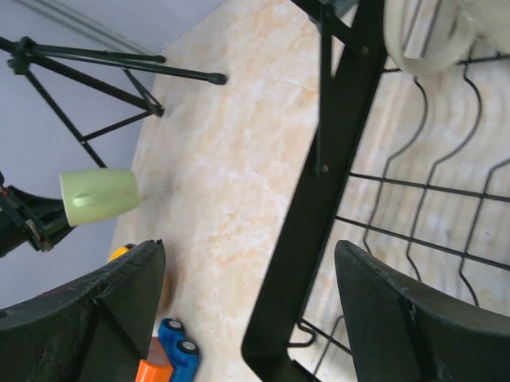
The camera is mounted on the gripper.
will need to grip the mug seen at (101, 195), how wide is it
In inches, please. Digits only.
Answer:
4.0
Need depth of the mug seen at (101, 195) from the camera. In inches, please. Digits only.
Answer:
19.8
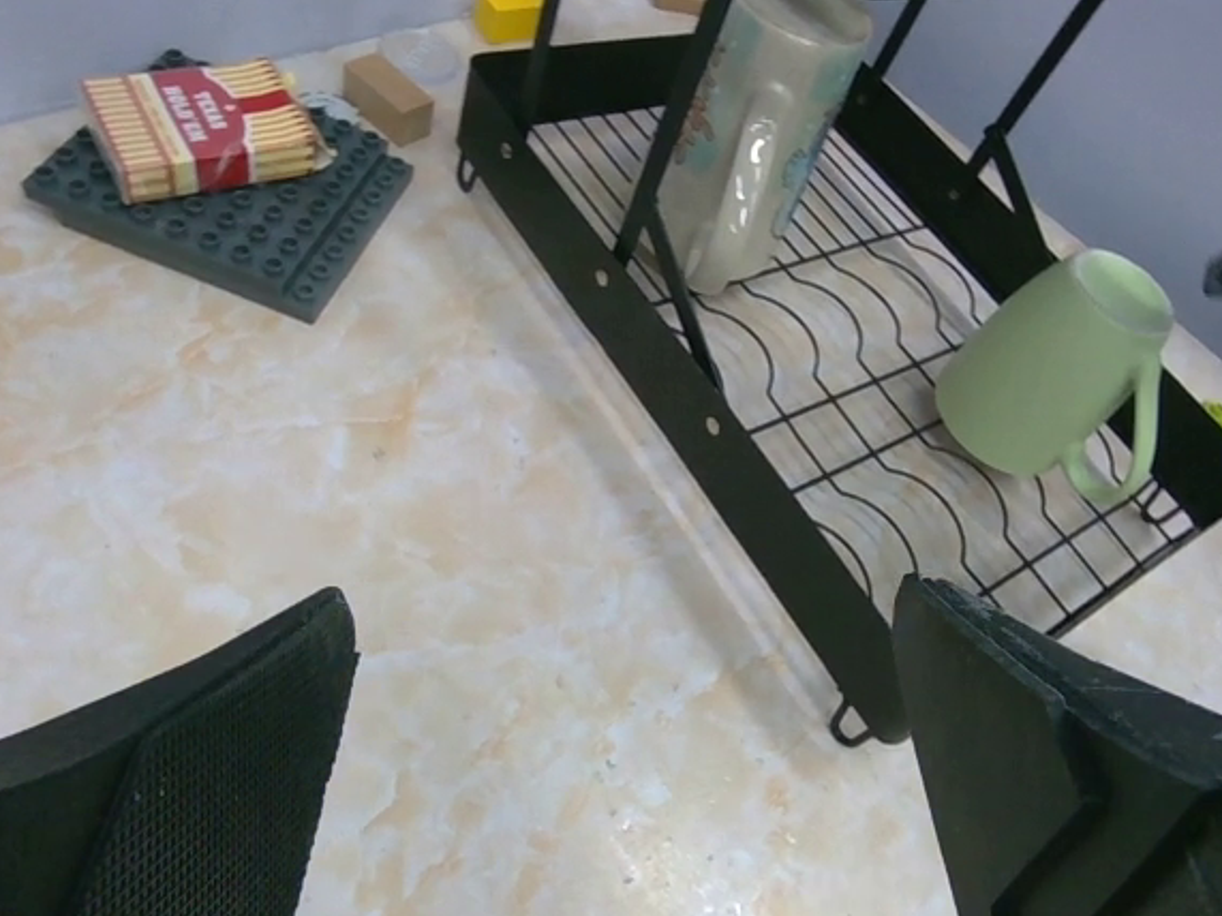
Need depth of the mug seen at (1045, 371) from the camera. In inches, please. Digits only.
Answer:
18.1
